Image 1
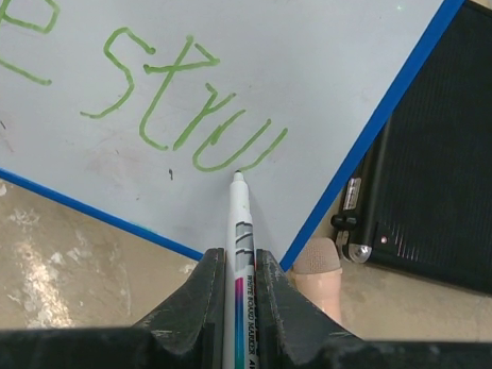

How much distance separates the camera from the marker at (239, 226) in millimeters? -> ~147 mm
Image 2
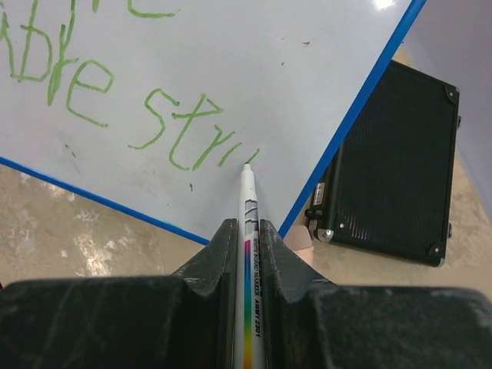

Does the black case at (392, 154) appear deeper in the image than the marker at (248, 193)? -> yes
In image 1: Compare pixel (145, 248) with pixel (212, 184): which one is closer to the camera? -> pixel (212, 184)
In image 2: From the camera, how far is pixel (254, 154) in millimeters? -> ~183 mm
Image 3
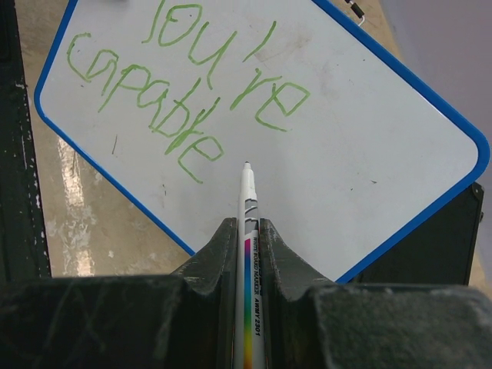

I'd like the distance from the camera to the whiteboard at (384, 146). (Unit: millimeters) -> ~208 mm
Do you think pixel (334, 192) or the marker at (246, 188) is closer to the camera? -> the marker at (246, 188)
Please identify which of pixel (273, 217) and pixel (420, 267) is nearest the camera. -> pixel (273, 217)
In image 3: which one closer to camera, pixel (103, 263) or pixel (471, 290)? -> pixel (471, 290)
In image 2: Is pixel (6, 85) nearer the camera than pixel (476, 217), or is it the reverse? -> pixel (6, 85)
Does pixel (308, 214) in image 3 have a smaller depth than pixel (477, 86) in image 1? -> yes
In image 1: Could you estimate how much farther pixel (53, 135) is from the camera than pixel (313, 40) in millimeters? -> ~31 mm
